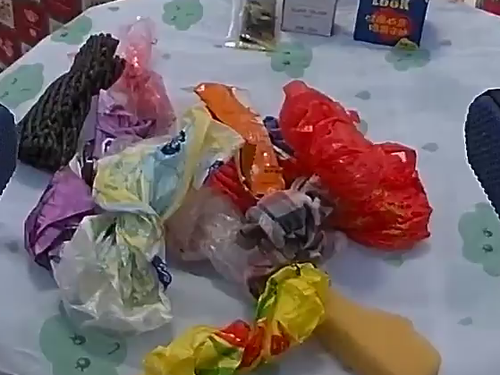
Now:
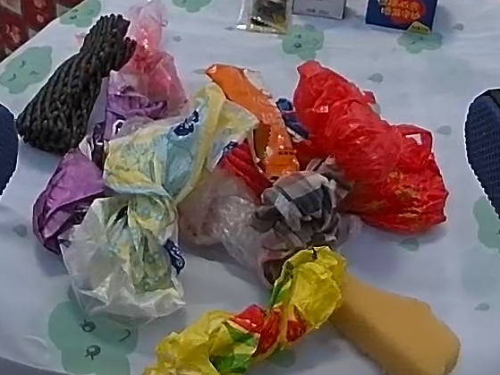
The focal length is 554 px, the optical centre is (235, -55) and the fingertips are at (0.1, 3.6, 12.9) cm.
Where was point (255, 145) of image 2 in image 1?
[241, 163]
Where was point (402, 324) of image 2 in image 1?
[384, 339]
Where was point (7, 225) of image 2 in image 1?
out of view
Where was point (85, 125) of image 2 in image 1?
[75, 143]
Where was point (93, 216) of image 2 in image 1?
[82, 232]
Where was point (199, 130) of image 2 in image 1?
[185, 149]
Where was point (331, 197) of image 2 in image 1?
[314, 215]
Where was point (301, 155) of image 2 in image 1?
[287, 172]
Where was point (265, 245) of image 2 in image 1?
[250, 261]
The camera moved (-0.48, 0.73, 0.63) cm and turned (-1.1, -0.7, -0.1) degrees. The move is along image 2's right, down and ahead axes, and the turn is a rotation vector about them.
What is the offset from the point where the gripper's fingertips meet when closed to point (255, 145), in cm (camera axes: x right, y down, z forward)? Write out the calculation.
In image 1: (241, 163)
Lens distortion: too large to triangulate
Depth by eye ≈ 32.0 cm
Right of the camera ≈ 1.2 cm
Down from the camera ≈ 12.1 cm
From the fingertips = (right, down, depth) - fingertips = (1.2, 12.1, 32.0) - (0.1, 3.6, 12.9) = (1.1, 8.5, 19.1) cm
Between the fingers? no
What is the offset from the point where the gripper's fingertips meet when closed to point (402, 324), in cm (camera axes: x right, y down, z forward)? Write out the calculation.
In image 1: (384, 339)
Lens distortion: too large to triangulate
Depth by eye ≈ 20.4 cm
Right of the camera ≈ 7.8 cm
Down from the camera ≈ 17.6 cm
From the fingertips = (right, down, depth) - fingertips = (7.8, 17.6, 20.4) - (0.1, 3.6, 12.9) = (7.7, 14.0, 7.5) cm
Between the fingers? no
